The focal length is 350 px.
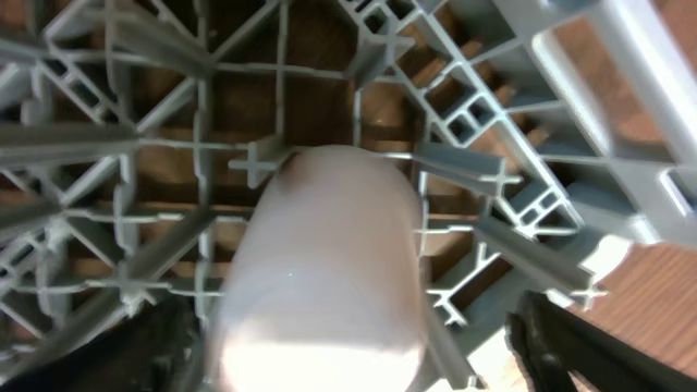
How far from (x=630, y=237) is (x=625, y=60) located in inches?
3.90

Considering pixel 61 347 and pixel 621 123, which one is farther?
pixel 621 123

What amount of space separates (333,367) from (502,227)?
4.85 inches

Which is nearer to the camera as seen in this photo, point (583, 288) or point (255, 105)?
point (583, 288)

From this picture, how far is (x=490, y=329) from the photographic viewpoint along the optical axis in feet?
0.647

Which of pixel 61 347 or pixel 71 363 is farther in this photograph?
pixel 61 347

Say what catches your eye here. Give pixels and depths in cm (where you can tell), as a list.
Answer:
- cup [321, 261]
- dishwasher rack [130, 130]: 16.8 cm

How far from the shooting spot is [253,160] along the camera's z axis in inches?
3.94

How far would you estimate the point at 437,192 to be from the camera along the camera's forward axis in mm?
199

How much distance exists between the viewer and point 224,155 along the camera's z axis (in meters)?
0.180

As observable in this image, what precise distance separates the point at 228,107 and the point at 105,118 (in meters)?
0.057

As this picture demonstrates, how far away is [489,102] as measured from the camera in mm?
176

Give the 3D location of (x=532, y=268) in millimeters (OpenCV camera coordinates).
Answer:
(75, 30, 142)

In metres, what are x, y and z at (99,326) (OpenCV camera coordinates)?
(-0.102, 0.055, 0.145)

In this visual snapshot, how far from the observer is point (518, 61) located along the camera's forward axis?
5.88 inches

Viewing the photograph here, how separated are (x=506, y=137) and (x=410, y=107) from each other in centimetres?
5.4

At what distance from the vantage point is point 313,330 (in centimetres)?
8.6

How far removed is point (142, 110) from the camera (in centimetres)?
17.7
